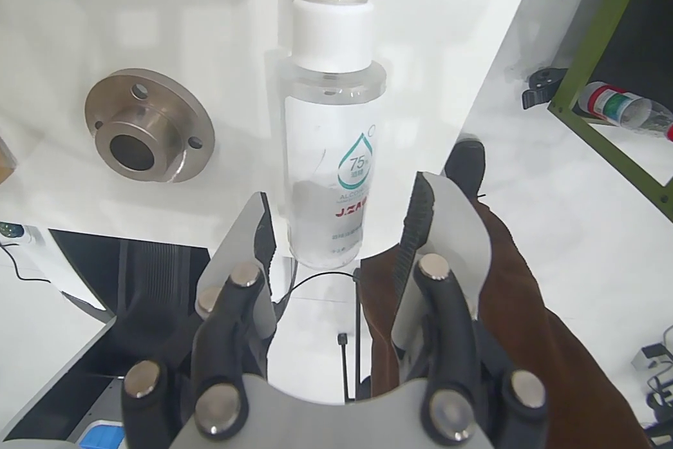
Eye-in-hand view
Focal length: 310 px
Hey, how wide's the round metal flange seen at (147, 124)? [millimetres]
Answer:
57 millimetres
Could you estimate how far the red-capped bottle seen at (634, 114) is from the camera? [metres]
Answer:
0.545 metres
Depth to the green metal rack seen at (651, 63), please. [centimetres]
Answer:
56.9 centimetres
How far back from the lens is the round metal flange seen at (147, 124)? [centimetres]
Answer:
12.5 centimetres
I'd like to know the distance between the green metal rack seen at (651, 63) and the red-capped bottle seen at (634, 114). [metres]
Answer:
0.141 metres
